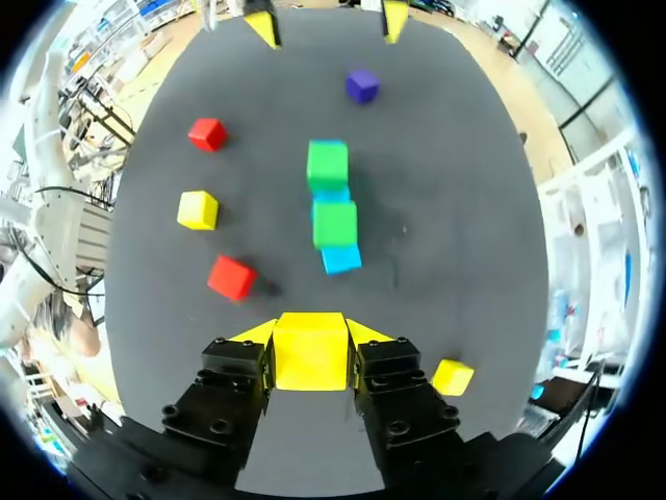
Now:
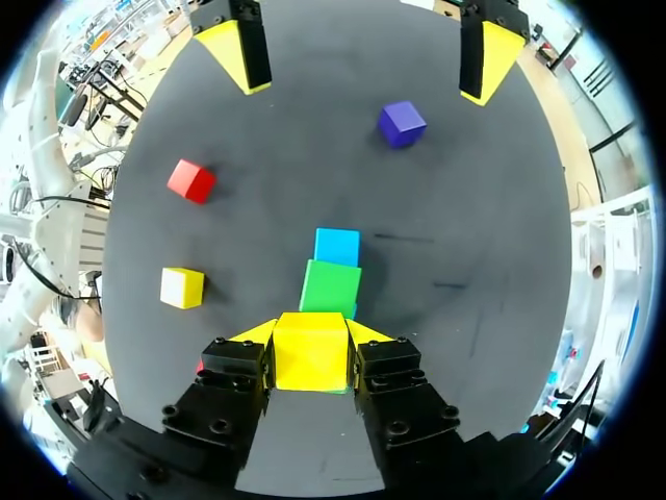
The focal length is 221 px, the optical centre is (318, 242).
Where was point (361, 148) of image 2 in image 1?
[336, 104]
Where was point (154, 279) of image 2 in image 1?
[167, 220]
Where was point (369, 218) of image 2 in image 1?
[348, 144]
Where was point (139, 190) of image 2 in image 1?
[154, 155]
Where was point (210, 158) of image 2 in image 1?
[221, 122]
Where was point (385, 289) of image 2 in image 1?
[369, 190]
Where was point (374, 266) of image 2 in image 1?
[357, 175]
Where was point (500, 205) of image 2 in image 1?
[450, 136]
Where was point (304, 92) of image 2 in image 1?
[290, 75]
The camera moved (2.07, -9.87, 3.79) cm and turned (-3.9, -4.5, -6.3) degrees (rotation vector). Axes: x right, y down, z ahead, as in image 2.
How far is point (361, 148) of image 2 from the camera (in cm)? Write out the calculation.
Same point in image 1: (336, 104)
Lens distortion: too large to triangulate
Depth by eye ≈ 18.4 cm
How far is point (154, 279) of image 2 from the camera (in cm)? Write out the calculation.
Same point in image 1: (167, 220)
Lens distortion: too large to triangulate
Depth by eye ≈ 18.6 cm
